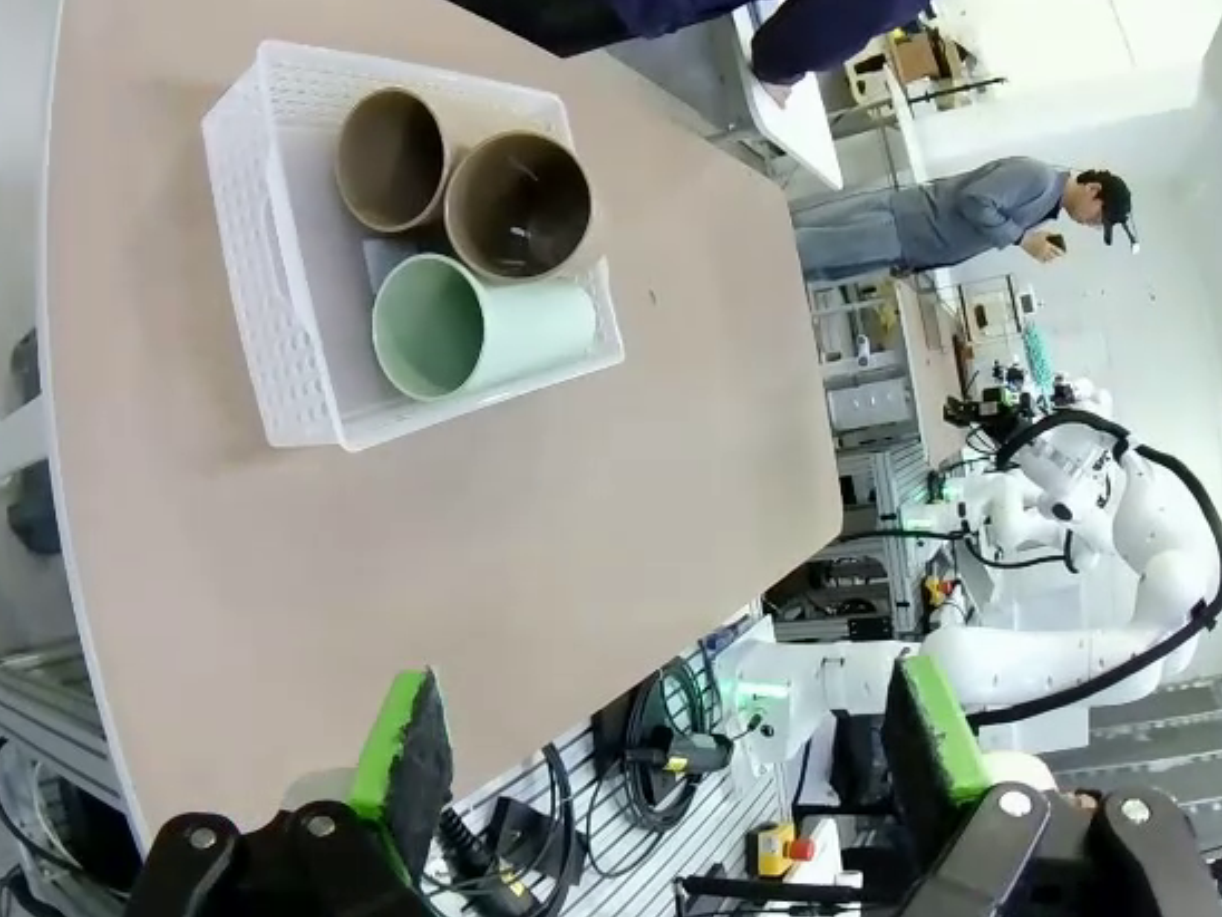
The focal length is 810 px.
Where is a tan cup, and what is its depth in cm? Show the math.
Position in the image: (518, 190)
Edges: (519, 132), (519, 280)
Span in the image = 280 − 132 = 148 px
Actual span ≈ 9.1 cm
Depth = focal length × actual span ÷ span in the image = 810 × 9.1 ÷ 148 = 49.8 cm
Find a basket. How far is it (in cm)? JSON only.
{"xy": [299, 284], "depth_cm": 41.4}
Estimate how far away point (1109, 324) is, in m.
4.40
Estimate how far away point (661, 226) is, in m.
1.15
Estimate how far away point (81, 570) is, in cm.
32.5
